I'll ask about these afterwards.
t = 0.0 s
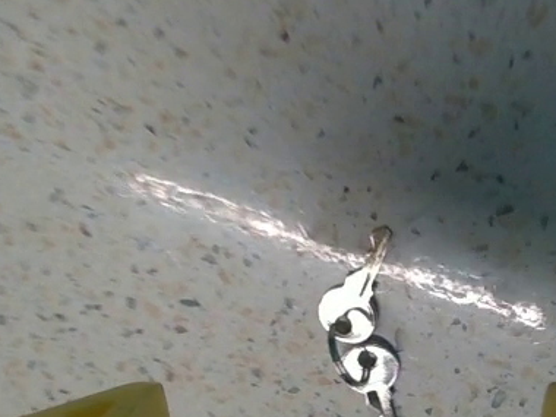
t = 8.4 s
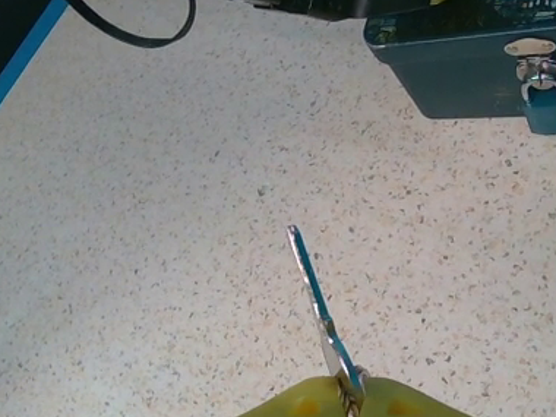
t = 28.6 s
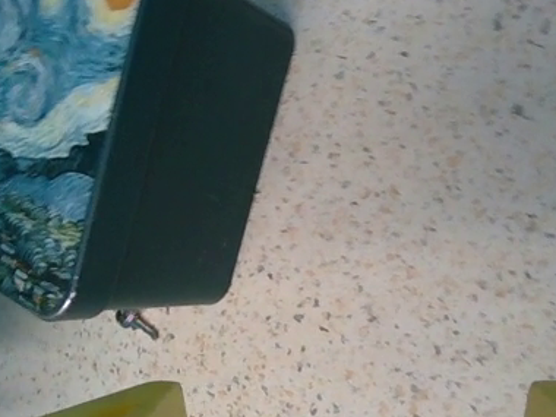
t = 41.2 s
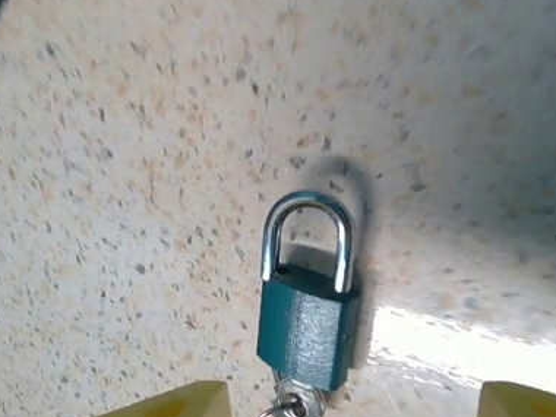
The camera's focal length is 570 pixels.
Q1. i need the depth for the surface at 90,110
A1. Approximately 183 mm

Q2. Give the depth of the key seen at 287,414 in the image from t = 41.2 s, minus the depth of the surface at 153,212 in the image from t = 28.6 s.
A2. -47 mm

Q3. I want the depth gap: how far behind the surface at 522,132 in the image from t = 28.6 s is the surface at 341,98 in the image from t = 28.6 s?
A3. Approximately 44 mm

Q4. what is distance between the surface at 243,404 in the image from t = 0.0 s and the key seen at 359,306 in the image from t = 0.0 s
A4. Approximately 46 mm

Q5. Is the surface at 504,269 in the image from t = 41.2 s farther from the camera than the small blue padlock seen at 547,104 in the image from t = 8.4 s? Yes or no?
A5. No

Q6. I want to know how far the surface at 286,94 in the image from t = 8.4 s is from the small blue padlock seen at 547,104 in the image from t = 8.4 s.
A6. Approximately 204 mm

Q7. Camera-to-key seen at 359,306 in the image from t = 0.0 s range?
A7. Approximately 134 mm

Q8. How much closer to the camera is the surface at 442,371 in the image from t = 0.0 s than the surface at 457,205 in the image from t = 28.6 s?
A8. 56 mm

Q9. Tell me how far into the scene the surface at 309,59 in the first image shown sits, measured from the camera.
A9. Approximately 121 mm

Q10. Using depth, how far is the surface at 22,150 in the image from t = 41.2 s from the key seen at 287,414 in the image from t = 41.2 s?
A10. Approximately 130 mm

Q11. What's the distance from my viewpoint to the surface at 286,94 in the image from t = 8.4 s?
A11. Approximately 427 mm

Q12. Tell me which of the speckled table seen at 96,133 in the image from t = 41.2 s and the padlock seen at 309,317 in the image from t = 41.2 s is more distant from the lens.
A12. The speckled table

